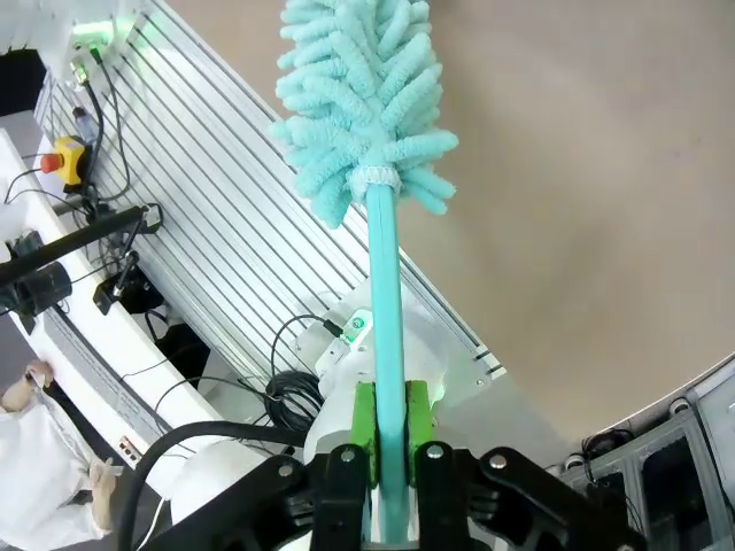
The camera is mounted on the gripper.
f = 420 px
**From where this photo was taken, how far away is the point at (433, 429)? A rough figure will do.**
115 millimeters

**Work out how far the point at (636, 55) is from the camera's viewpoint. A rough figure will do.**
250 millimeters

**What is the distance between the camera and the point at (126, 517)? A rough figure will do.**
406 millimeters

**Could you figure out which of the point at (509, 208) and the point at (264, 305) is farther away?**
the point at (264, 305)

